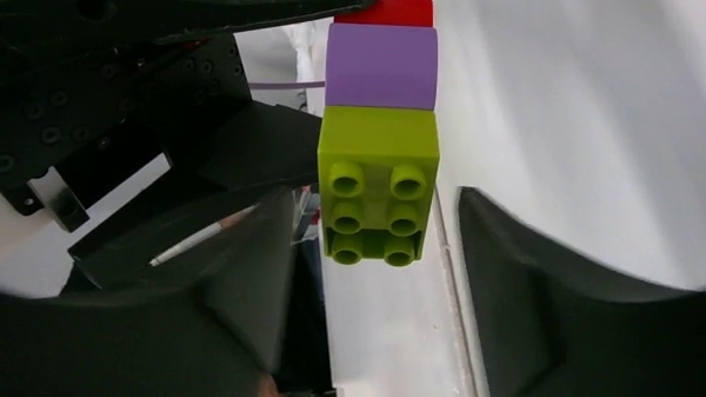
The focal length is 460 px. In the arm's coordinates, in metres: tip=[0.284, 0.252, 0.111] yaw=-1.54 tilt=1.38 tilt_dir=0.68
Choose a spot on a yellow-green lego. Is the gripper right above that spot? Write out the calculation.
Yellow-green lego: at (377, 153)
Going straight down, the gripper lands at: (668, 186)
Offset right in the image ≈ 0.029 m (measured parallel to the ground, though from here the point appears left of the landing spot)
Offset up in the image ≈ 0.014 m
Image right, in the arm's axes = (cos(yaw), sin(yaw)) = (cos(-1.54), sin(-1.54)) = (0.031, -1.000)
Image up, in the arm's axes = (-sin(yaw), cos(yaw)) = (1.000, 0.031)
Move = offset right * image right + offset up * image up = 0.029 * (0.031, -1.000) + 0.014 * (1.000, 0.031) = (0.015, -0.029) m
New position = tip + move = (0.284, 0.252) + (0.015, -0.029) = (0.299, 0.223) m
Distance to move = sqrt(0.015^2 + (-0.029)^2) = 0.033 m
Lined up (within 0.02 m)? 0.033 >= 0.02, so no
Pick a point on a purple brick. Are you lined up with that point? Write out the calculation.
Purple brick: at (379, 65)
Going straight down, the gripper lands at: (668, 186)
Offset right in the image ≈ 0.020 m (measured parallel to the ground, though from here the point appears left of the landing spot)
Offset up in the image ≈ 0.039 m
Image right, in the arm's axes = (cos(yaw), sin(yaw)) = (cos(-1.54), sin(-1.54)) = (0.031, -1.000)
Image up, in the arm's axes = (-sin(yaw), cos(yaw)) = (1.000, 0.031)
Move = offset right * image right + offset up * image up = 0.020 * (0.031, -1.000) + 0.039 * (1.000, 0.031) = (0.040, -0.019) m
New position = tip + move = (0.284, 0.252) + (0.040, -0.019) = (0.324, 0.233) m
Distance to move = sqrt(0.040^2 + (-0.019)^2) = 0.044 m
Lined up (within 0.02 m)? 0.044 >= 0.02, so no
